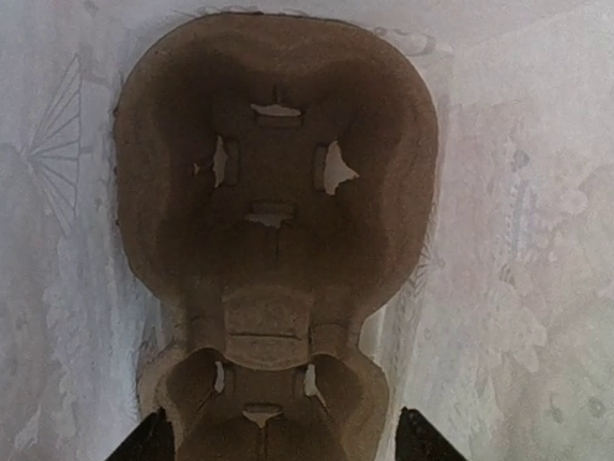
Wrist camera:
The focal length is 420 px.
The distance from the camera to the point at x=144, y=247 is 134 millimeters.
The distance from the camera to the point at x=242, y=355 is 150 millimeters.
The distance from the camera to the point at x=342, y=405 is 181 millimeters.
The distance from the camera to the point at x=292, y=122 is 165 millimeters.
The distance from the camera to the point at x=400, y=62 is 126 millimeters.
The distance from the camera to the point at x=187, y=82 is 132 millimeters.
